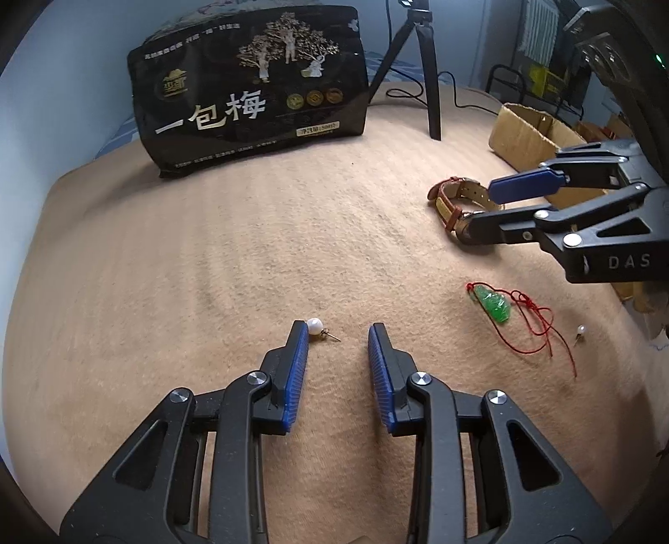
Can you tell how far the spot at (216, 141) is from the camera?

0.212 m

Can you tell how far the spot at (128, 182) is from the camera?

0.223 m

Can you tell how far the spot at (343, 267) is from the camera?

0.153 m

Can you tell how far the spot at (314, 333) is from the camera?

0.126 m

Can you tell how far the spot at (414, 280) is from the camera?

0.148 m

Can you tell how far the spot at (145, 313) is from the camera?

0.130 m

